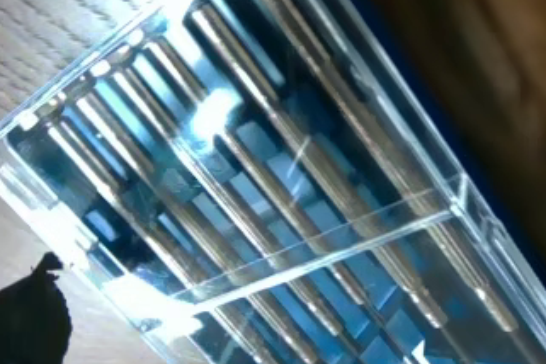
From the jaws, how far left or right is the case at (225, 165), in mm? 16 mm left
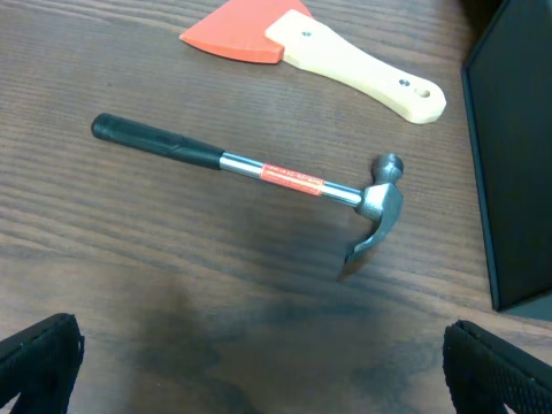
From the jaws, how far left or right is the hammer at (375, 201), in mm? 58 mm right
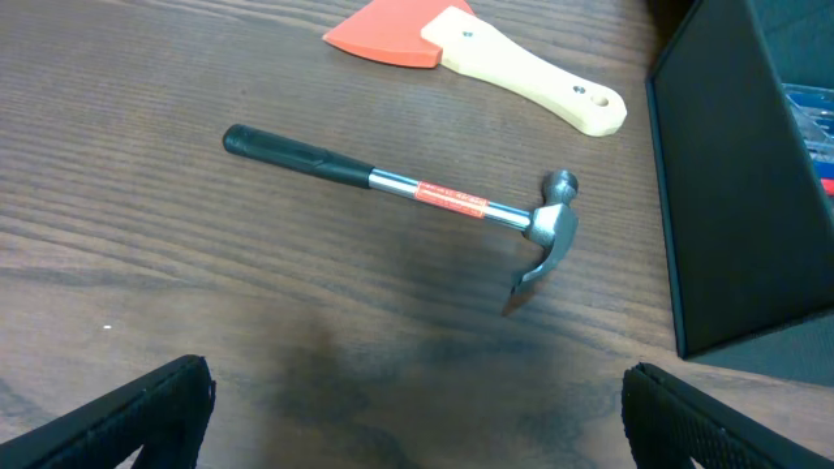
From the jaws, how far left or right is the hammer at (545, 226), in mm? 58 mm right
